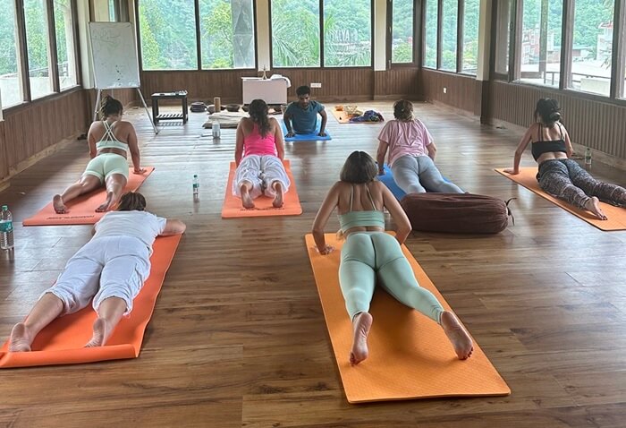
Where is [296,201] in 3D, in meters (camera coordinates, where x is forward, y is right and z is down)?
(5.42, -0.14, -0.11)

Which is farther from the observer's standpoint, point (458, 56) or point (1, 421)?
point (458, 56)

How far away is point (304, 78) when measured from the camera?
14641 mm

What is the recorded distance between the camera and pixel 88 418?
232cm

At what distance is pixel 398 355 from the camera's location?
2.69 m

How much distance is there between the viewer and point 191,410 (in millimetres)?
2363

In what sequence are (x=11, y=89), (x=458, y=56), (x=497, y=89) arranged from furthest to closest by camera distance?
(x=458, y=56) > (x=497, y=89) > (x=11, y=89)

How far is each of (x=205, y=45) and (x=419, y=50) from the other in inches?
186

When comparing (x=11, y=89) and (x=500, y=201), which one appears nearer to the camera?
(x=500, y=201)

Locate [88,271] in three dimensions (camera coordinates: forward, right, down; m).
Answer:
(3.17, -1.08, 0.28)

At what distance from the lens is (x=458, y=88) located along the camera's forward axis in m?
12.0

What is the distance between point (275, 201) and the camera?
5195mm

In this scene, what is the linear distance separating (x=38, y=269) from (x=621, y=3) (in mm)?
6112

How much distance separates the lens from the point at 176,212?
17.1 ft

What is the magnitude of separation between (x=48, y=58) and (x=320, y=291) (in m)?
6.60

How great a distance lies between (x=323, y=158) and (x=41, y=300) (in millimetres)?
4857

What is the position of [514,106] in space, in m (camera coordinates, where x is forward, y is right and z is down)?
(9.57, 2.93, -1.56)

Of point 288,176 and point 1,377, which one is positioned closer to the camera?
point 1,377

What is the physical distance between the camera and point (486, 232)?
446 cm

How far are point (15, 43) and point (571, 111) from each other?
6448 mm

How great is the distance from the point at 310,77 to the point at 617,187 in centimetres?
1026

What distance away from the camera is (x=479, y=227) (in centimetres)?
444

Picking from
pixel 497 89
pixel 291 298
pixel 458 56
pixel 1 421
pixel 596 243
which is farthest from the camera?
pixel 458 56
